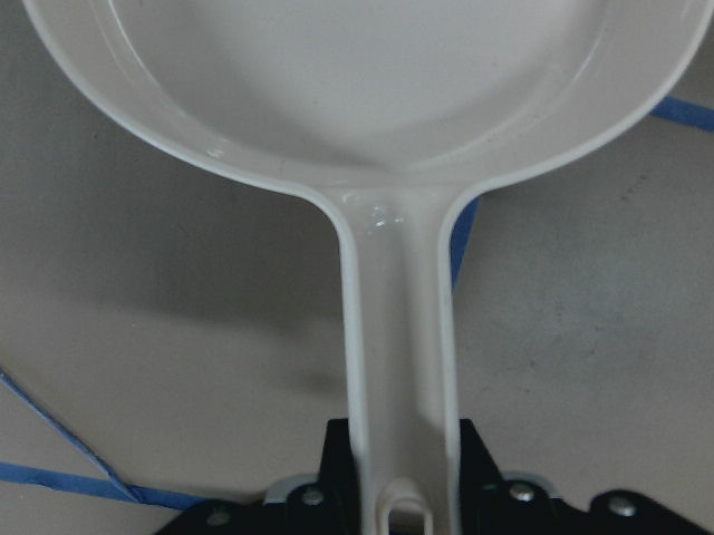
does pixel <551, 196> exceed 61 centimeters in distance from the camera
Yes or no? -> No
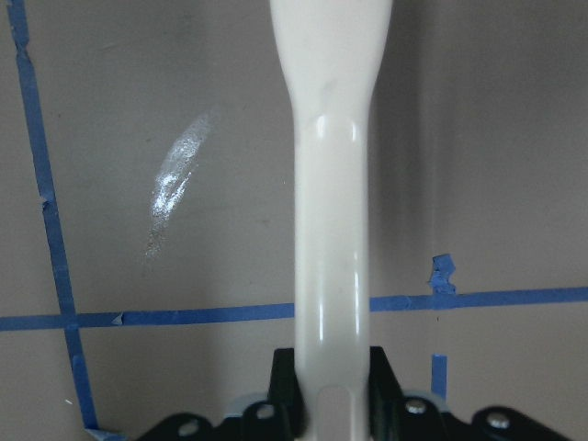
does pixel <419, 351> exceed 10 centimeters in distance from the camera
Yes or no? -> Yes
